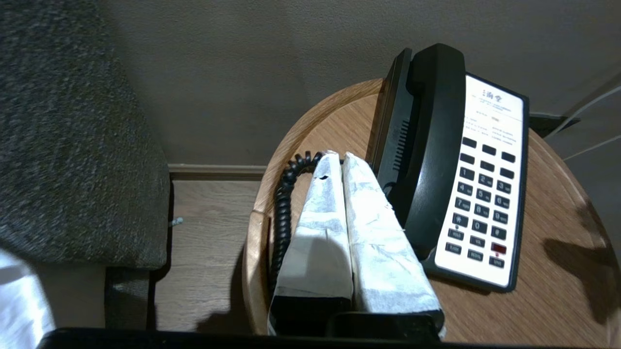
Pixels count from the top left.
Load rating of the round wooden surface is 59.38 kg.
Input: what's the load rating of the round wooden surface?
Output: 59.38 kg
Input: i need the depth for pixel x=588, y=165
Output: 90.7 cm.
Input: pixel x=401, y=37 further than 100 cm from cam
Output: Nope.
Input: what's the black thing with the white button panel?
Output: a desk phone
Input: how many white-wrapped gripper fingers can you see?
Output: two
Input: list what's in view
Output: A corded desk phone on a round wooden table, a dark grey upholstered seat, and the gripper's white-wrapped fingers.
Input: How much distance separates the camera from the black phone handset near x=434, y=145?
Output: 25.4 cm.
Input: Give the depth of pixel x=128, y=245 relative to the camera.
Output: 44.4 cm.
